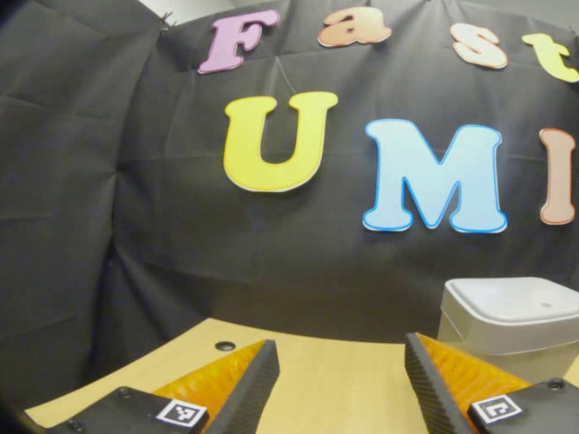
**Question:** How far does the camera sit from the point at (412,309)?
**Answer:** 71.1 cm

**Question:** How far off is the point at (523,161) from whoever took this picture?
**Answer:** 61.5 cm

**Question:** What is the distance between the camera and the point at (568,197)?
**Answer:** 56.3 cm

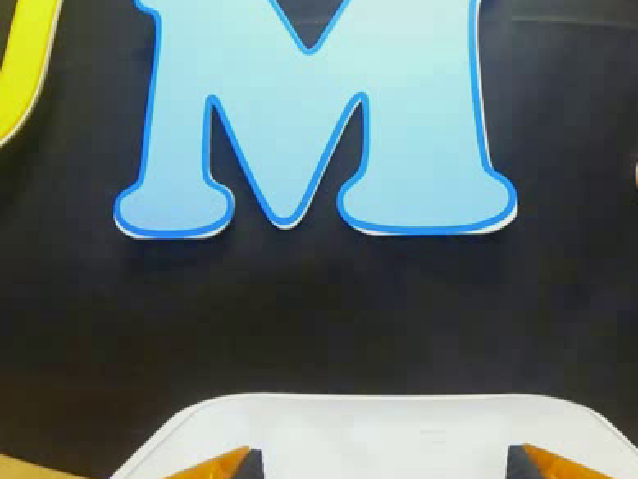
**Question:** How far does the camera sit from the point at (71,31)?
**Answer:** 47.4 cm

**Question:** How far off is the point at (233,199) from whoever took this picture?
**Answer:** 44.5 cm

**Question:** What is the distance between the camera and the point at (501,130)?
**Answer:** 41.4 cm

